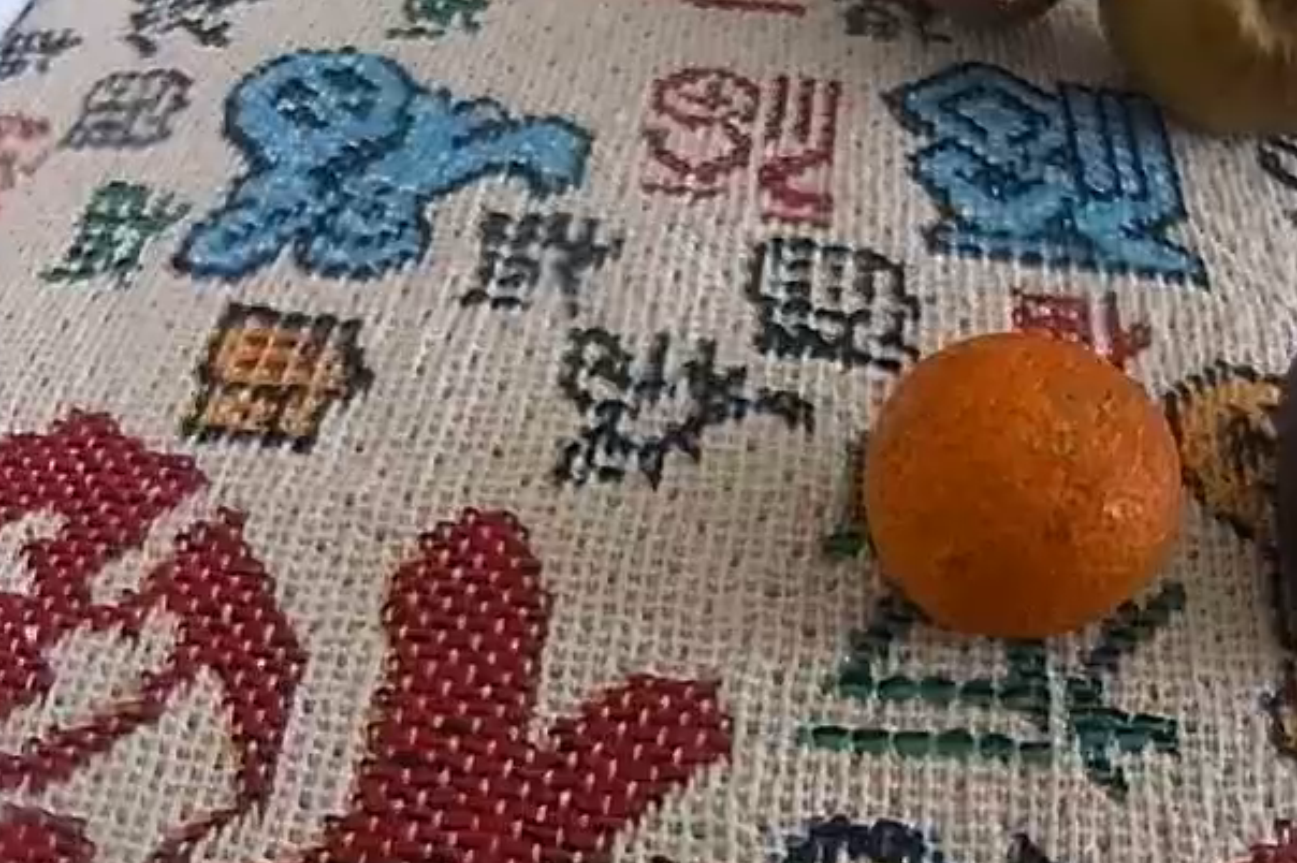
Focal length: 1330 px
Q1. What's the grasp width for the orange located at x=1018, y=469 (mm)? No need to be exact. Just the number.
A1. 32

Q2. how far away is the orange located at x=1018, y=469 from the camera in this shot
Use mm. No need to be exact. Just the number.
A2. 122

